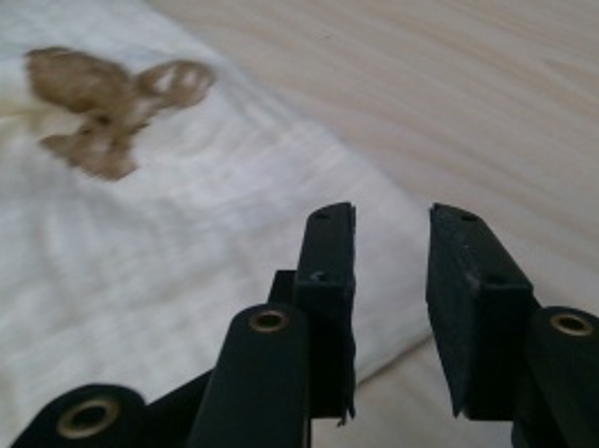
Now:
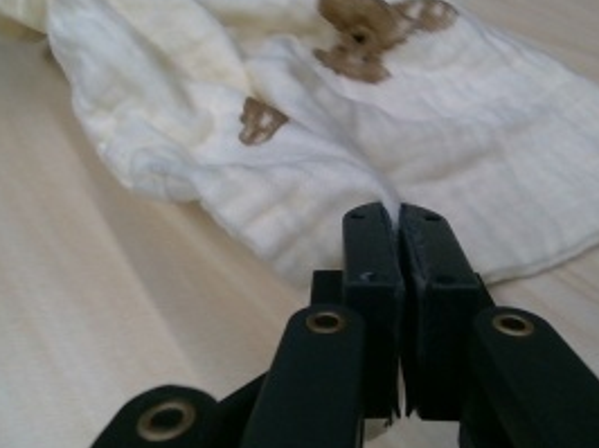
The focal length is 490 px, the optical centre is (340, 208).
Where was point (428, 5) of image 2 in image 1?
[181, 72]
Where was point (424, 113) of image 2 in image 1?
[166, 219]
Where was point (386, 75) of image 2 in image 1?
[130, 167]
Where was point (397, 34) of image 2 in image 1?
[135, 119]
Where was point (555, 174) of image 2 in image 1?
hidden
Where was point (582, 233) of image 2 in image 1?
hidden
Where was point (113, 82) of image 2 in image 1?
out of view
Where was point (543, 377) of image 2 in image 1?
on the gripper
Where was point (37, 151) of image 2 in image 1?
out of view
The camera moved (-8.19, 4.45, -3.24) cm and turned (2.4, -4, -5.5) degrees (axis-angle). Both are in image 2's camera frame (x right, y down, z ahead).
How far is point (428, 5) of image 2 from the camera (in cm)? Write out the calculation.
Same point in image 1: (181, 72)
Lens distortion: small
Without the rotation = (181, 72) rotated by (-2.4, 4, 5.5) degrees = (232, 84)
Parallax in x = 232 - 428 = -196 px
Pixels from centre = 232 - 340 = -108 px
Depth = (focal length * move right - pixels from centre * move ahead) / parallax = (490 * (-8.19) - (-108) * (-3.24)) / (-196) = (-4013.1 - 349.92) / (-196) = -4363.02 / (-196) = 22.3 cm
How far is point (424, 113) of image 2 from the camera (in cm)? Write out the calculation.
Same point in image 1: (166, 219)
Lens distortion: small
Without the rotation = (166, 219) rotated by (-2.4, 4, 5.5) degrees = (202, 224)
Parallax in x = 202 - 424 = -222 px
Pixels from centre = 202 - 340 = -138 px
Depth = (focal length * move right - pixels from centre * move ahead) / parallax = (490 * (-8.19) - (-138) * (-3.24)) / (-222) = (-4013.1 - 447.12) / (-222) = -4460.22 / (-222) = 20.1 cm
